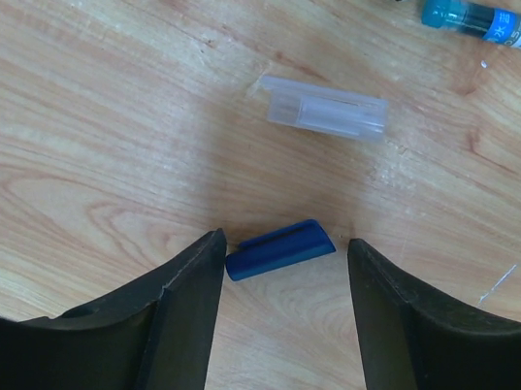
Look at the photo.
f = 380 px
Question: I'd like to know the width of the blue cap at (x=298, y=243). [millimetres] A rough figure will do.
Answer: 13 millimetres

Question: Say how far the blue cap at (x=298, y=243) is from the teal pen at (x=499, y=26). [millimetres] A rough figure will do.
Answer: 98 millimetres

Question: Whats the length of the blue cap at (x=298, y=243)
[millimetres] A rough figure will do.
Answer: 41 millimetres

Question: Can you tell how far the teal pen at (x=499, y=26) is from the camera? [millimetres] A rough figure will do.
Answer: 116 millimetres

